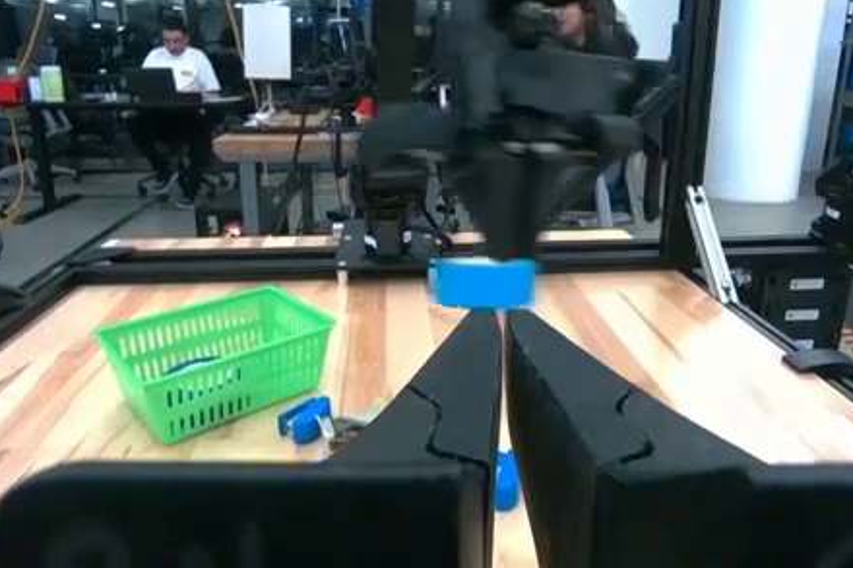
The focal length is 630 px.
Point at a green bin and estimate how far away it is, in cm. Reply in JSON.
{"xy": [190, 380], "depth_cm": 42.9}
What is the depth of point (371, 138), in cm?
35.3
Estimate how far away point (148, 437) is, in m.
0.439
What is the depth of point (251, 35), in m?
2.127
